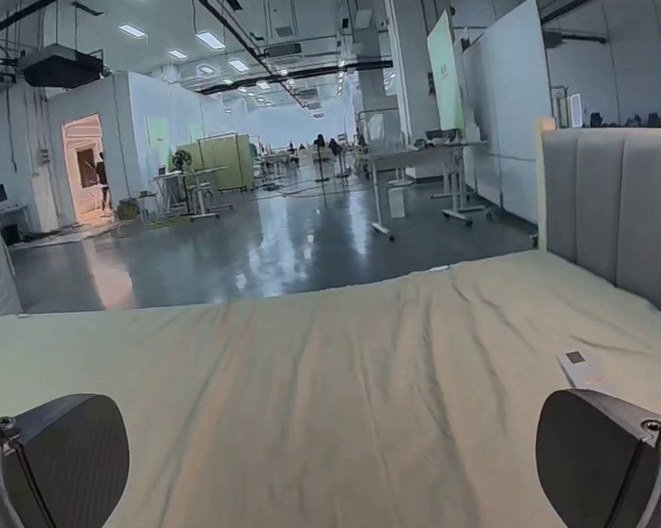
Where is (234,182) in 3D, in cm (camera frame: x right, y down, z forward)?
(-182.9, -150.8, 666.5)

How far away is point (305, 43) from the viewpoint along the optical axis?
22.426 ft

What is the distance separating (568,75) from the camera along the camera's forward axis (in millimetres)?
6481

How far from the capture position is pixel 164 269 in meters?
3.26

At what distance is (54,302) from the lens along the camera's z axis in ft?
8.61

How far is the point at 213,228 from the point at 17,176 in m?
4.89

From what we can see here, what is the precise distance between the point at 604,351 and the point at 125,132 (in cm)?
753.5

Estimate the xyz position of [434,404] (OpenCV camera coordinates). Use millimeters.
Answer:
(152, 210, 508)

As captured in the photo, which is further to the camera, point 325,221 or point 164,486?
point 325,221

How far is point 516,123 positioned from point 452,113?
1.09m

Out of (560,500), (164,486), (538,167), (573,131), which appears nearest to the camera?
(560,500)

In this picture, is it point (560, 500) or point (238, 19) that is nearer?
point (560, 500)

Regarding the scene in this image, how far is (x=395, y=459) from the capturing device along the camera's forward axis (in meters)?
0.42

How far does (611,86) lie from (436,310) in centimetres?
950.3

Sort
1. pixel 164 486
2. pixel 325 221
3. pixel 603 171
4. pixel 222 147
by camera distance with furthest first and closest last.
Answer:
1. pixel 222 147
2. pixel 325 221
3. pixel 603 171
4. pixel 164 486

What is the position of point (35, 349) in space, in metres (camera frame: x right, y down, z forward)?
(-0.787, 0.255, 0.769)

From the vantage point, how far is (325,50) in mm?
6861

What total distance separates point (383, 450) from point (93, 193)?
8098mm

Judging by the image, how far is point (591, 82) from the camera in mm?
6432

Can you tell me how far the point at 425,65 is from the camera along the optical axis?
16.878ft

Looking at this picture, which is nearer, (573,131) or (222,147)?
(573,131)

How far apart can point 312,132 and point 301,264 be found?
4791 millimetres

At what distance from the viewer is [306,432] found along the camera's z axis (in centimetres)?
49.5
